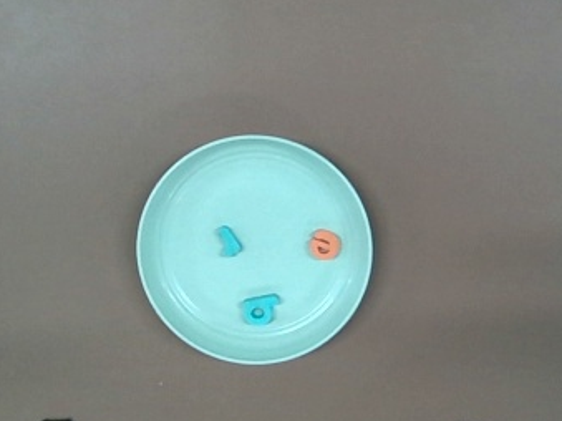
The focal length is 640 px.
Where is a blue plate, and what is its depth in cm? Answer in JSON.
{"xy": [254, 231], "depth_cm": 56.0}
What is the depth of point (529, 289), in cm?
57.0
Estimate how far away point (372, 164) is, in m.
0.555
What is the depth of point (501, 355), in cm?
58.0
